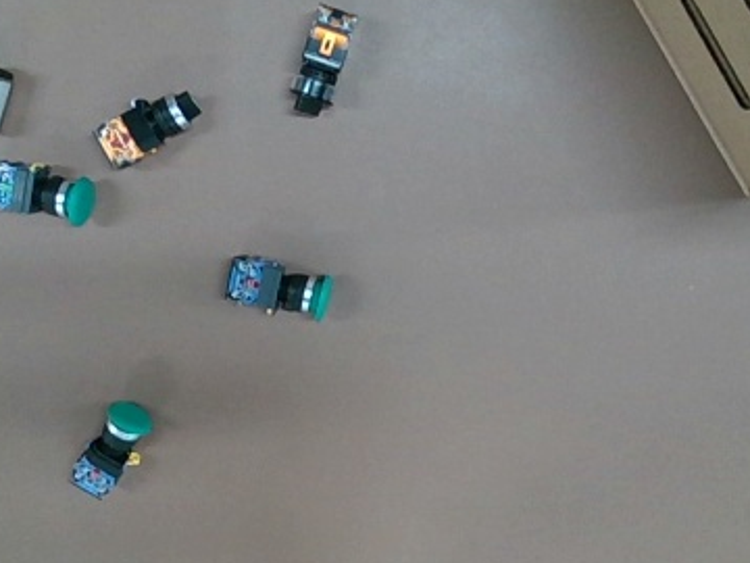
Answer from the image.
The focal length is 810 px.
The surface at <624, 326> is 0.0 cm above the work surface.
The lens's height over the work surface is 63.4 cm.
